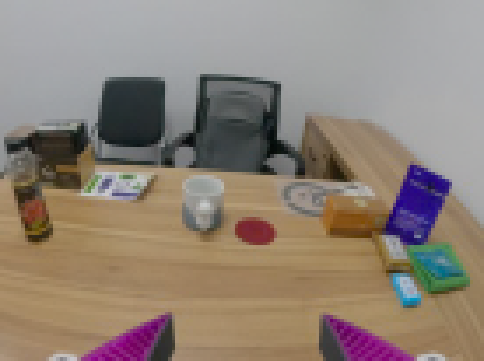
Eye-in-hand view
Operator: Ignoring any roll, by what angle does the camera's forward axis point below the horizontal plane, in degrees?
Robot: Approx. 29 deg.
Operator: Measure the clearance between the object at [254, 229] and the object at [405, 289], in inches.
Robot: Approx. 11 in.
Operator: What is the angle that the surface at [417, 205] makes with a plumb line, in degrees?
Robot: Approx. 9 deg.
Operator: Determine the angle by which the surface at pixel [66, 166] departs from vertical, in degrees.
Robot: Approx. 2 deg.
